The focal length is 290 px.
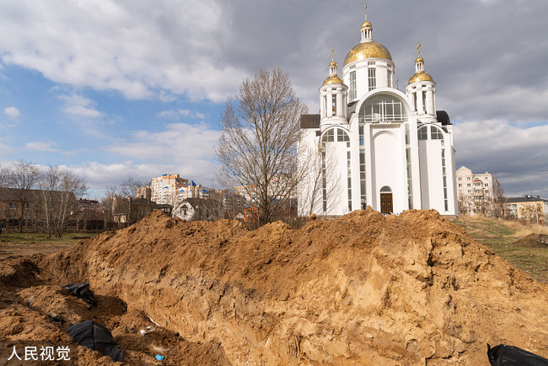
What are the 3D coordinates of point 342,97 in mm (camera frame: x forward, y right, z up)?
(33156, 7929, 9875)

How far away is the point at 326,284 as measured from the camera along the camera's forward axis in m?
4.11

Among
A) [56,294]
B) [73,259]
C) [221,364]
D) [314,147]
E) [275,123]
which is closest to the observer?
[221,364]

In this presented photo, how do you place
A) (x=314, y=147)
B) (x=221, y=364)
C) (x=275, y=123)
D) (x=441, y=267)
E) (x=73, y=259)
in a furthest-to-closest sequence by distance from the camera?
(x=314, y=147), (x=275, y=123), (x=73, y=259), (x=221, y=364), (x=441, y=267)

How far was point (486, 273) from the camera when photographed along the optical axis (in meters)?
3.72

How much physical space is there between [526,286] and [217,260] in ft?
15.8

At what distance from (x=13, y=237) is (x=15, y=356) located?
25643 millimetres

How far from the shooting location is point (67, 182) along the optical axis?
29.4 metres

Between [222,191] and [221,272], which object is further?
[222,191]

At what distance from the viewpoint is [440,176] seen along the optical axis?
31.1m

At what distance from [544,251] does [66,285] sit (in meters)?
20.9

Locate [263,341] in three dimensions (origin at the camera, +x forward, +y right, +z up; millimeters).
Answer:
(4297, -158, -2377)

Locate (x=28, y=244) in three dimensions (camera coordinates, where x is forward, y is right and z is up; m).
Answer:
(18.98, -16.24, -4.04)

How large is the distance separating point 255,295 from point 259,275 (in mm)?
355

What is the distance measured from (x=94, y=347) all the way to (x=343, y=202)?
27084 mm

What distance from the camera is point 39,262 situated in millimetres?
9562

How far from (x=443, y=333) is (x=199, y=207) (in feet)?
104

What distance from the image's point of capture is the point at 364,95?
31.0 meters

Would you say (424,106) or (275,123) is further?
(424,106)

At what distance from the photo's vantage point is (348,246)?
14.0 ft

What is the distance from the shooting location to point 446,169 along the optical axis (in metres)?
31.5

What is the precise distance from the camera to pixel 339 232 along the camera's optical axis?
4785 millimetres

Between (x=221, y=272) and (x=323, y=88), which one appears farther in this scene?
(x=323, y=88)
